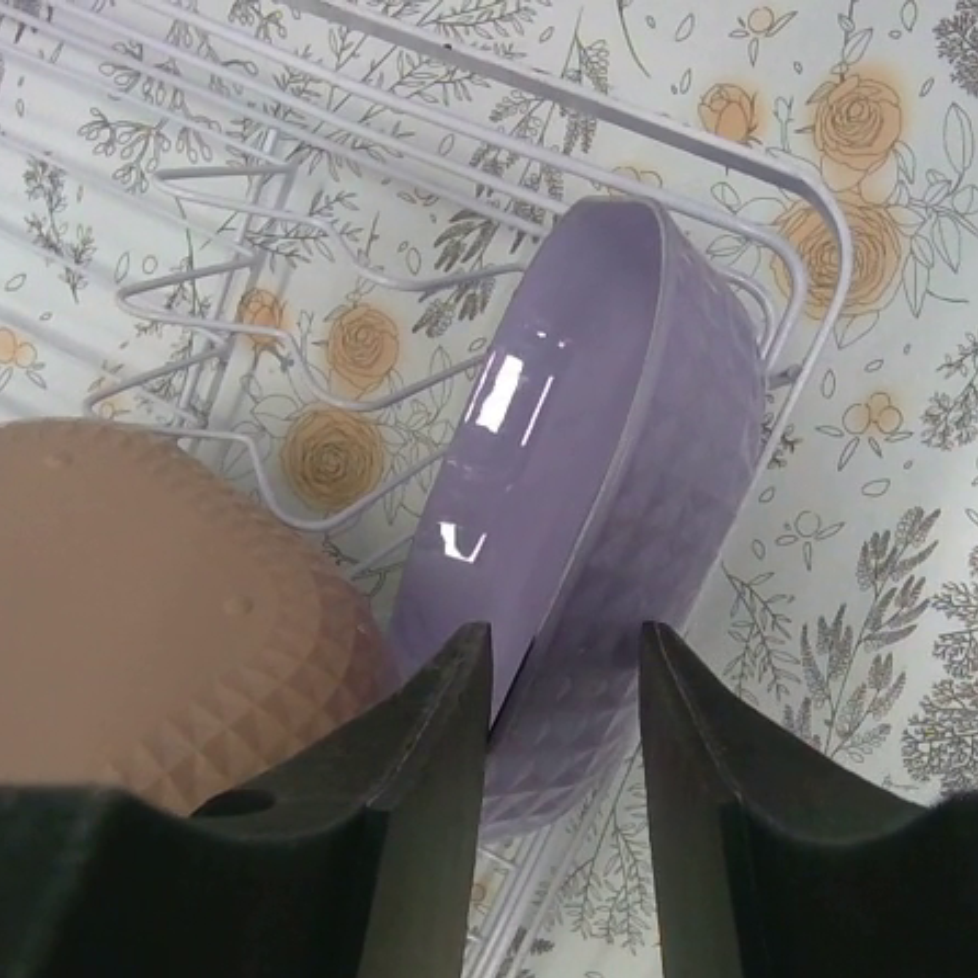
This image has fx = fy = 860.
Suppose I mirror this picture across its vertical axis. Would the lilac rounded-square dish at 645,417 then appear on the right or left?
left
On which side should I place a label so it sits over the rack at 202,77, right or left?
left
